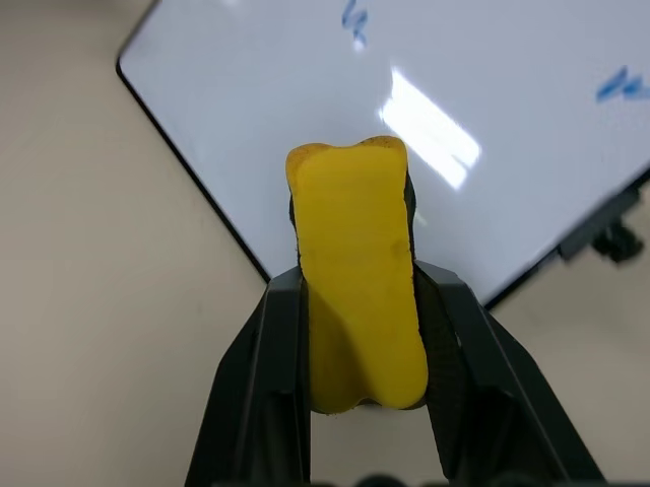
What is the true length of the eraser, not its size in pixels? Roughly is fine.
0.06 metres
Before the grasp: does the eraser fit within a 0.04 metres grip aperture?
yep
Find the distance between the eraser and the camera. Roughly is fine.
0.09 metres
